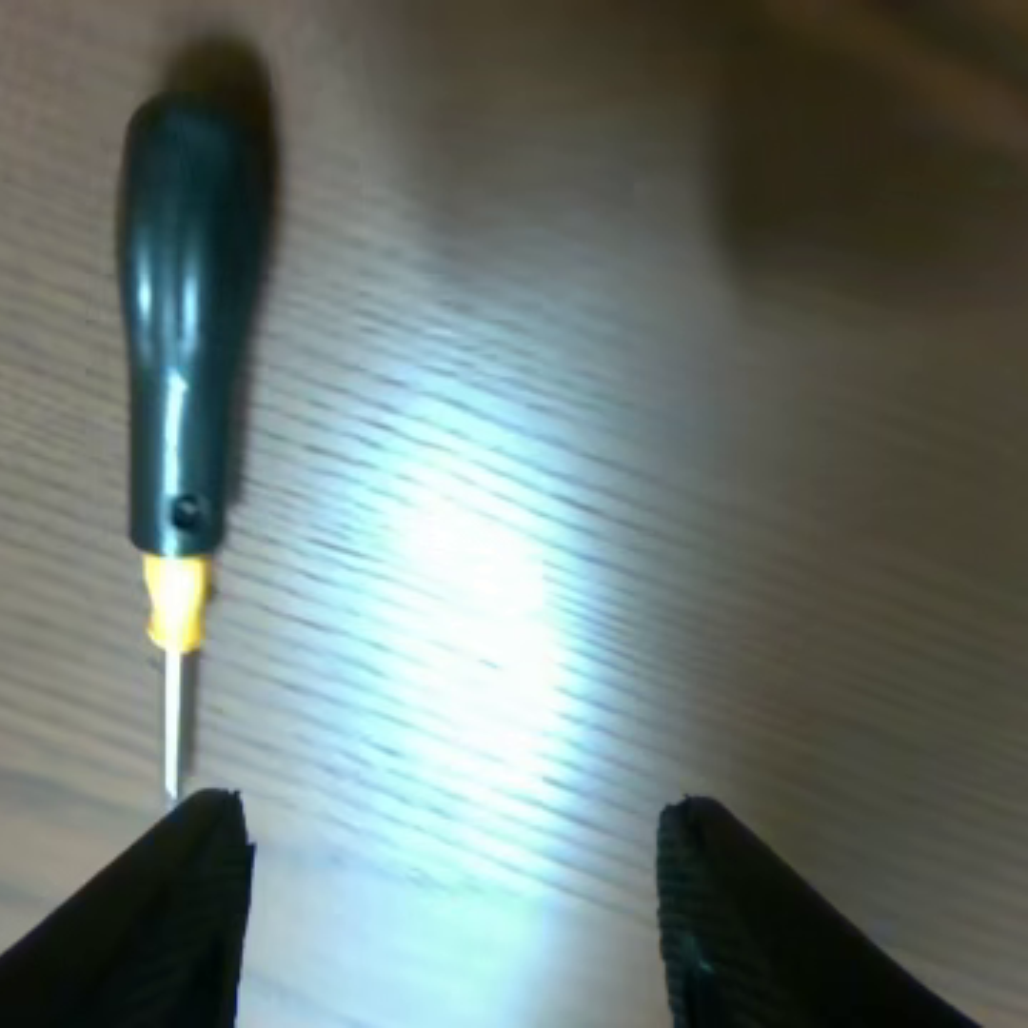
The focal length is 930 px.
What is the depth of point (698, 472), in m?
0.166
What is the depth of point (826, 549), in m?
0.171
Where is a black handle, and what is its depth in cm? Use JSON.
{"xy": [195, 161], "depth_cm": 13.4}
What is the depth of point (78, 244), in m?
0.159
